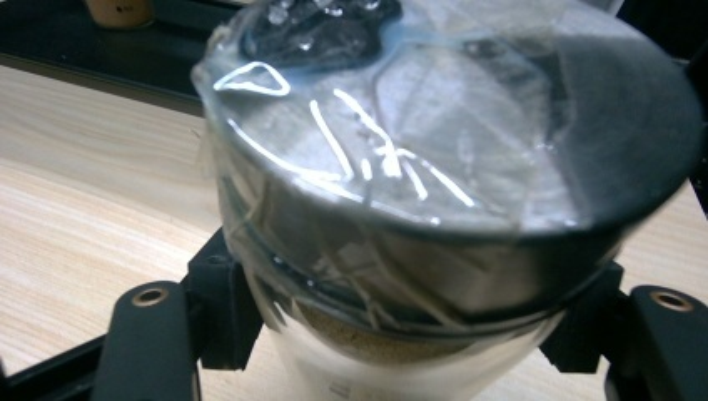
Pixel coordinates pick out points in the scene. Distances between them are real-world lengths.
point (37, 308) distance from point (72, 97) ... 0.209 metres
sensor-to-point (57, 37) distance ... 0.363 metres
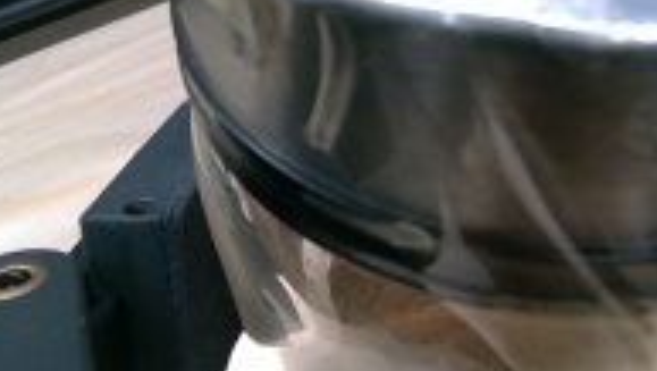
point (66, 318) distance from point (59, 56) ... 0.199 metres
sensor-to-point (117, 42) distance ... 0.252 metres
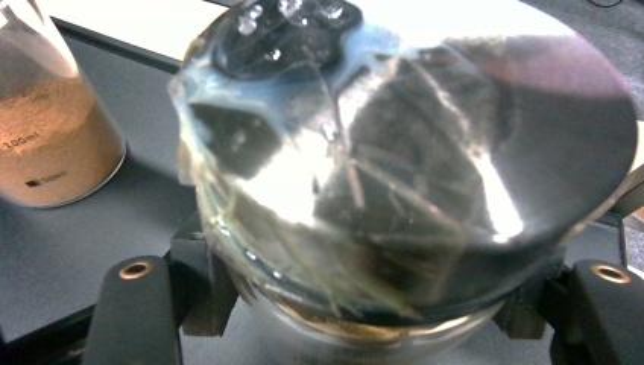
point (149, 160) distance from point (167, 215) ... 0.045 metres
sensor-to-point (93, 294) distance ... 0.163 metres
